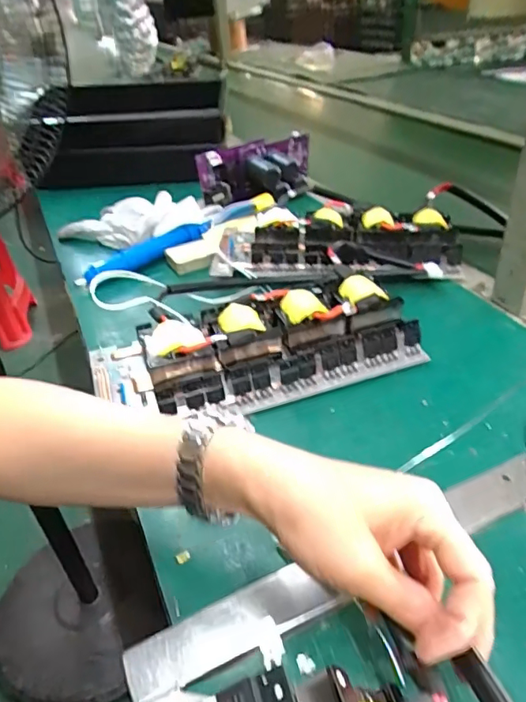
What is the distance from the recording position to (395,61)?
2247 millimetres

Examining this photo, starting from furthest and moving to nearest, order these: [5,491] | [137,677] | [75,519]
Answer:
[75,519] → [5,491] → [137,677]

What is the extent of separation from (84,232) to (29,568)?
2.701 ft

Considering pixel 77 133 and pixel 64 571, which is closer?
pixel 77 133

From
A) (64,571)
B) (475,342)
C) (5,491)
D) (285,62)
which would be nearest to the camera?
(5,491)

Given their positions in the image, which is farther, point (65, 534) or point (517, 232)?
point (65, 534)

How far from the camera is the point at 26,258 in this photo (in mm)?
2633

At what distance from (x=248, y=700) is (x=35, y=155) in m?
0.694

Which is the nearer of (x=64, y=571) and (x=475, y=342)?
(x=475, y=342)

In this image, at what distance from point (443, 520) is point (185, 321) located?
286 mm

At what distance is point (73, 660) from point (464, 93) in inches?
66.40

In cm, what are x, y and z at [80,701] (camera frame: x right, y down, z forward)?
(-32.7, 62.8, 92.9)

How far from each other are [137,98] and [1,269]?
1364 millimetres

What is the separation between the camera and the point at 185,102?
1.074 m

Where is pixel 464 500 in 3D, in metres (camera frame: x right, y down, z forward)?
(0.134, 0.100, 0.345)

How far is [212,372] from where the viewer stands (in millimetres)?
457

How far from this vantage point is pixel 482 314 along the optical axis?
0.517 metres

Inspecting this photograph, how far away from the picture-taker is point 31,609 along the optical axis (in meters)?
1.081

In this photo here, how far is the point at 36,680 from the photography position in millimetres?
974

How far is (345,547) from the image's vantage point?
0.759 feet

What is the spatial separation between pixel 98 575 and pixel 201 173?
836mm

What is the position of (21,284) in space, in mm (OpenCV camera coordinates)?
(-1026, -284, 2202)

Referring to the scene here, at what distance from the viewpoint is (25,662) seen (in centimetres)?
100.6
